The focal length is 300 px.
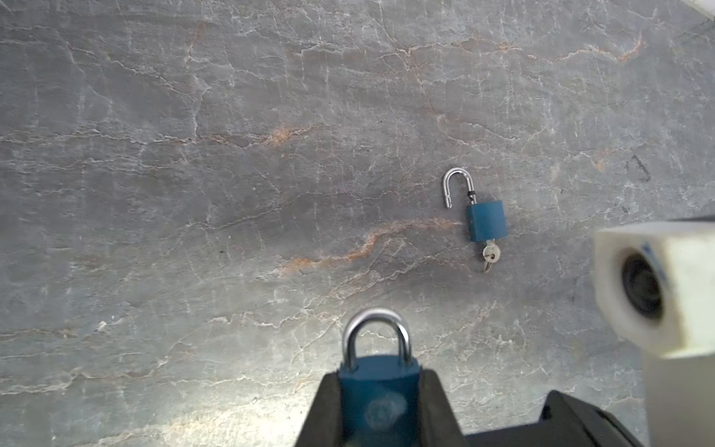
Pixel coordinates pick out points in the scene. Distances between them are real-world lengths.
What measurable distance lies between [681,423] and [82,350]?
0.993 ft

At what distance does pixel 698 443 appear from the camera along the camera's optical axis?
8.1 centimetres

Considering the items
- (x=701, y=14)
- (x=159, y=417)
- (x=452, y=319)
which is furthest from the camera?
(x=701, y=14)

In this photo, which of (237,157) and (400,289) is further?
(400,289)

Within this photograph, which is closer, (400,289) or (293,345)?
(293,345)

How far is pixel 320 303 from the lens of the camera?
0.807 ft

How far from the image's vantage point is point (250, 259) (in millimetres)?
235

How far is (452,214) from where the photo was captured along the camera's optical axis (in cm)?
28.9

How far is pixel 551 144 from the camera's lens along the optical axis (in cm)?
33.6

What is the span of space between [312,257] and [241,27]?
0.618 ft

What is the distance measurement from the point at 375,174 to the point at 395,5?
0.166m

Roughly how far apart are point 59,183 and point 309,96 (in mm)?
183

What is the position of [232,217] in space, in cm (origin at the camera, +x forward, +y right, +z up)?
(23.5, -9.6, 0.4)

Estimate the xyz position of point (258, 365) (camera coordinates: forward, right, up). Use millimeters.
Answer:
(229, -74, -101)

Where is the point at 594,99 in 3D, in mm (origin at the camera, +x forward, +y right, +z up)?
(365, 306, 149)

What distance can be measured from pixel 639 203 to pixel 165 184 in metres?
0.529

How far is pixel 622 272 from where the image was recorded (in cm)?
8.7

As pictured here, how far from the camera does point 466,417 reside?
270 mm

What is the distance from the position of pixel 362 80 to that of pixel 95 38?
0.658 ft

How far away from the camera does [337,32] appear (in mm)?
275

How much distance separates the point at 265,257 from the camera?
9.38 inches

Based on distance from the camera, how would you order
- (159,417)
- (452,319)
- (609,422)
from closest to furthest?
1. (609,422)
2. (159,417)
3. (452,319)

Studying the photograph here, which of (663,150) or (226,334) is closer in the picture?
(226,334)
